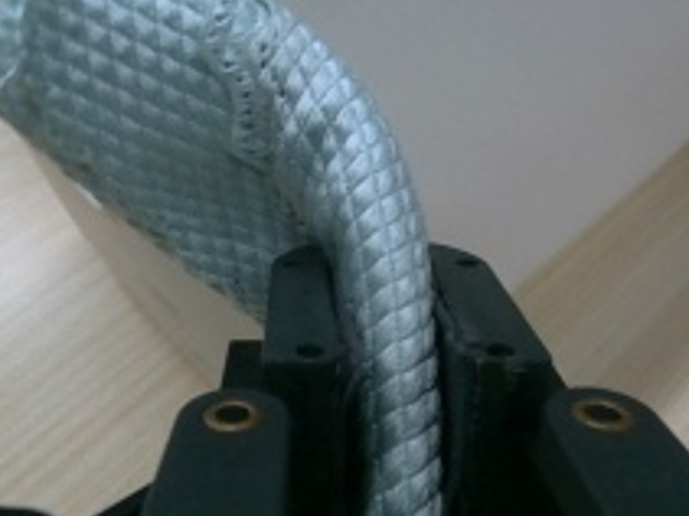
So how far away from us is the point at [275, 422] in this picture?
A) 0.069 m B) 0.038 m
A

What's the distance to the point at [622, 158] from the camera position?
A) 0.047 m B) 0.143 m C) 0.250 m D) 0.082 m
C

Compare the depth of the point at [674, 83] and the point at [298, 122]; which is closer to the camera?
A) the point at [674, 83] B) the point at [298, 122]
B

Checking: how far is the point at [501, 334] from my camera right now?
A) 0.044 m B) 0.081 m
B

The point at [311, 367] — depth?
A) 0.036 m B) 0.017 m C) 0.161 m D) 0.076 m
D

